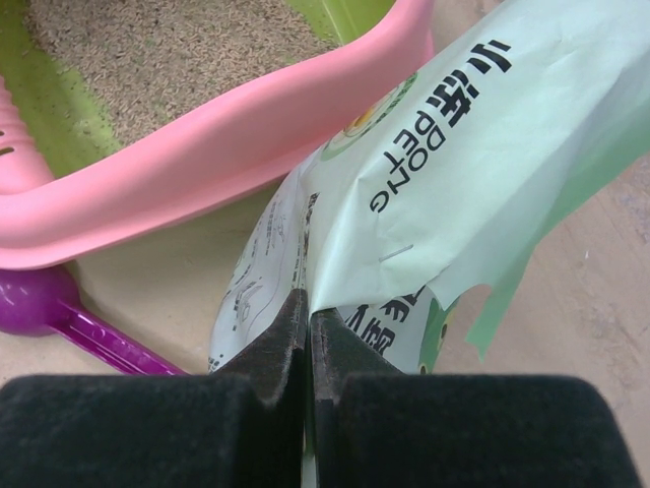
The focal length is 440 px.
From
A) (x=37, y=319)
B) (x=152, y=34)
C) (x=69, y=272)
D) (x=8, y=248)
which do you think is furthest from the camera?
(x=152, y=34)

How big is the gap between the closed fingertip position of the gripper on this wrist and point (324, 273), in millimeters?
31

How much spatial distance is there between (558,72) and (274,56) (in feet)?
0.985

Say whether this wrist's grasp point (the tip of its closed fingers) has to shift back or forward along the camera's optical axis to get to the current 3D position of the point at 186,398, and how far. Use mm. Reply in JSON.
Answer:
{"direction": "back", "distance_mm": 117}

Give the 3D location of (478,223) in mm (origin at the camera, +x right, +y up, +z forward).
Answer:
(45, 6, 132)

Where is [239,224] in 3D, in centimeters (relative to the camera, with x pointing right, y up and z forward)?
(-7.1, 1.6, 36.2)

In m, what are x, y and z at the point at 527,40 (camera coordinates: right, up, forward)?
(0.060, 0.061, 0.133)

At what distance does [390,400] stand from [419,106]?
111mm

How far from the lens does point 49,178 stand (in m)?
0.266

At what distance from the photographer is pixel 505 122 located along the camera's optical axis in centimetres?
13.2

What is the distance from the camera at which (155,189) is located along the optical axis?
244 mm

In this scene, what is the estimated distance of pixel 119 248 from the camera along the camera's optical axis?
1.121 feet

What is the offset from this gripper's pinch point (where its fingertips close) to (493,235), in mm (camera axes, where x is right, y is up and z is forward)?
(56, 20, -16)

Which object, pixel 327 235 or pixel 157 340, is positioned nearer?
pixel 327 235

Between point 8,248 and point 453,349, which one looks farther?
point 453,349

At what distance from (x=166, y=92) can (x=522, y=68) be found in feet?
1.002

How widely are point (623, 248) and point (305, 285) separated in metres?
0.413

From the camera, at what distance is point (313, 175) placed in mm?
160

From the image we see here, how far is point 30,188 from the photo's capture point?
25.4cm

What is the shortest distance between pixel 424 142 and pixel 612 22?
66 mm

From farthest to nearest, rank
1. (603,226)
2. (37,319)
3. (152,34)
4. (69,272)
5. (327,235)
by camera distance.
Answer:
(603,226), (152,34), (69,272), (37,319), (327,235)

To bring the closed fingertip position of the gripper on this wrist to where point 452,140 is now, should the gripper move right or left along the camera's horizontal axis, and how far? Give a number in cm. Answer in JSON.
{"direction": "right", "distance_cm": 4.3}

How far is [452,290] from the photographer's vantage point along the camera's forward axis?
5.38 inches

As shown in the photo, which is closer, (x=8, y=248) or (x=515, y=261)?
(x=515, y=261)

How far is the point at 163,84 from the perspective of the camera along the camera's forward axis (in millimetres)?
360

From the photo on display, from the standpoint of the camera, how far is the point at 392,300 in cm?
13.7

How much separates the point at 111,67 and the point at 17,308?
20.1 cm
